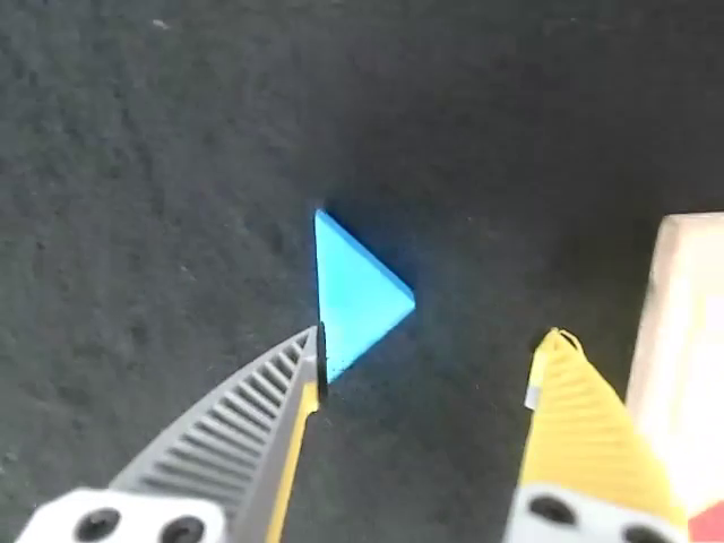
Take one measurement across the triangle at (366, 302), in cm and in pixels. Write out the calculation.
Actual size ≈ 2.3 cm
Endpoints: (318, 304), (415, 302)
Size in pixels = √((415 - 318)² + (304 - 302)²) = 97 px
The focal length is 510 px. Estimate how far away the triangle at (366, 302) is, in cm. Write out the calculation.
Distance from the camera = focal length · actual size / size in pixels = 510 · 2.3 / 97 = 12.1 cm
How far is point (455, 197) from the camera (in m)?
0.12
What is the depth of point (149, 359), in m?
0.14
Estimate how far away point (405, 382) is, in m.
0.14
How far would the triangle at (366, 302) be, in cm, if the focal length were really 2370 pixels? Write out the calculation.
Distance from the camera = focal length · actual size / size in pixels = 2370 · 2.3 / 97 = 56.2 cm
